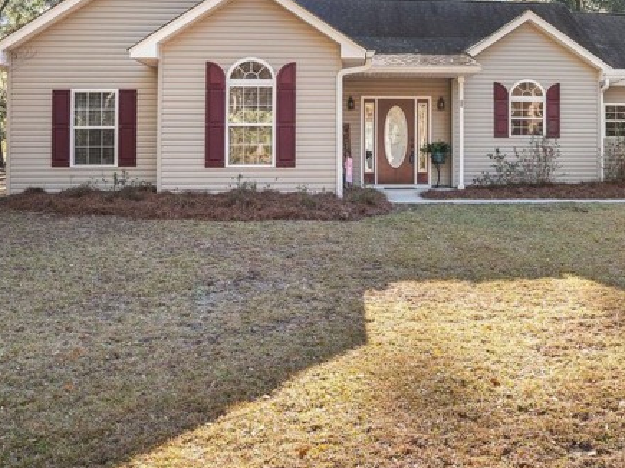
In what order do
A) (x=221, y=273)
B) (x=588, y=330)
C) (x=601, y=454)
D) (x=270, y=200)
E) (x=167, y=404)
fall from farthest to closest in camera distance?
(x=270, y=200), (x=221, y=273), (x=588, y=330), (x=167, y=404), (x=601, y=454)

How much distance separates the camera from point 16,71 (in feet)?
41.6

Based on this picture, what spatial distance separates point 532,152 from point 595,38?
492 cm

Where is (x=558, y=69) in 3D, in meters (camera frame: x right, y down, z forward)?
(5.69, -3.81, 13.22)

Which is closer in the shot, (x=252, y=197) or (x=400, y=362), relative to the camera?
(x=400, y=362)

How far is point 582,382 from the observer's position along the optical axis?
3563 mm

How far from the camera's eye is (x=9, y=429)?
11.3 ft

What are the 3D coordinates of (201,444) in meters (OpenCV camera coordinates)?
(-0.51, 1.01, 3.15)

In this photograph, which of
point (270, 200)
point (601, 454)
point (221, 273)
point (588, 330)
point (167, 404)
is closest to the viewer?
point (601, 454)

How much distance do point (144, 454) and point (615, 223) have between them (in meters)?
7.92

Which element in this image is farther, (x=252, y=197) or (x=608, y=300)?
(x=252, y=197)

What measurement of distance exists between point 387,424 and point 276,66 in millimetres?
8742

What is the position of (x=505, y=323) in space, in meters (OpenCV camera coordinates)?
(1.53, 0.71, 4.71)

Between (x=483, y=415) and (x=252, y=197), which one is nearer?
(x=483, y=415)

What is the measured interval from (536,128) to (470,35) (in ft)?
11.4

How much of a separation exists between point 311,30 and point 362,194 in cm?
309

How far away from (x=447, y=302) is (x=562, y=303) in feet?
3.32

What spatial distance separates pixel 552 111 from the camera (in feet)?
43.7

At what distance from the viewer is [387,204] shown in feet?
35.4

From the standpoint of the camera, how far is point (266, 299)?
5.65 metres

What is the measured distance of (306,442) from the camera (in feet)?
10.1

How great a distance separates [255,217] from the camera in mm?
9575

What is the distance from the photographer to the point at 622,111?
47.2 ft
